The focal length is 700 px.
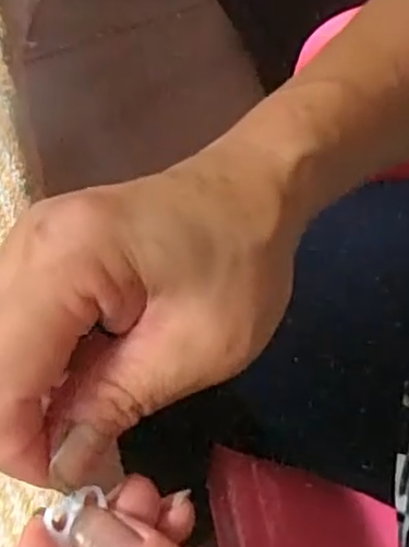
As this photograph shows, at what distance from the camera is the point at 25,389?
0.557 feet

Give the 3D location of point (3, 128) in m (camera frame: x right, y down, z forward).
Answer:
(-0.097, -0.070, 0.328)

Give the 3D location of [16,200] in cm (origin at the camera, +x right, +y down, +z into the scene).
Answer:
(-8.6, -3.4, 31.3)

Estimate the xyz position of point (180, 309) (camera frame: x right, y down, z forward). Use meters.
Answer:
(-0.007, 0.009, 0.180)

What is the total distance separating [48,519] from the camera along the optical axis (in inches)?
7.31

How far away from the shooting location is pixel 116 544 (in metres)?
0.18

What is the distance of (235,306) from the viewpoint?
182mm

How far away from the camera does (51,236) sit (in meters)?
0.17

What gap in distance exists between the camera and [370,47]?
0.25 metres

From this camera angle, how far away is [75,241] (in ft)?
0.55

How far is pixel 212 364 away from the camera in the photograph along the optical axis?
7.18 inches

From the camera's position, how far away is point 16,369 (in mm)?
168
